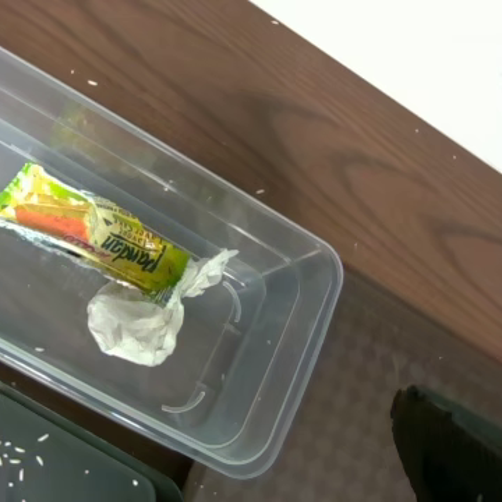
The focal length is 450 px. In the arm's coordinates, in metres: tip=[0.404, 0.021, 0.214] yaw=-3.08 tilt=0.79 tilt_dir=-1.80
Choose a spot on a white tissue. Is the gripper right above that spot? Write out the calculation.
White tissue: pixel (135, 326)
Where the gripper would land: (93, 396)
Gap right in the image: about 0.024 m
Gap up in the image: about 0.042 m
Image right, in the arm's axes = (cos(yaw), sin(yaw)) = (cos(-3.08), sin(-3.08)) = (-0.998, -0.062)
Image up, in the arm's axes = (-sin(yaw), cos(yaw)) = (0.062, -0.998)
Move = gap right * image right + gap up * image up = 0.024 * (-0.998, -0.062) + 0.042 * (0.062, -0.998) = (-0.021, -0.043) m
New position = tip + move = (0.404, 0.021) + (-0.021, -0.043) = (0.383, -0.022) m
Distance to move = sqrt((-0.021)^2 + (-0.043)^2) = 0.048 m
Lined up (within 0.02 m)? 0.048 >= 0.02, so no
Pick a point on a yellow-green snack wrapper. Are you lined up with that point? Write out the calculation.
Yellow-green snack wrapper: pixel (59, 215)
Where the gripper would land: (93, 396)
Gap right in the image: about -0.029 m
Gap up in the image: about 0.114 m
Image right, in the arm's axes = (cos(yaw), sin(yaw)) = (cos(-3.08), sin(-3.08)) = (-0.998, -0.062)
Image up, in the arm's axes = (-sin(yaw), cos(yaw)) = (0.062, -0.998)
Move = gap right * image right + gap up * image up = -0.029 * (-0.998, -0.062) + 0.114 * (0.062, -0.998) = (0.036, -0.112) m
New position = tip + move = (0.404, 0.021) + (0.036, -0.112) = (0.440, -0.091) m
Distance to move = sqrt(0.036^2 + (-0.112)^2) = 0.118 m
Lined up (within 0.02 m)? 0.118 >= 0.02, so no
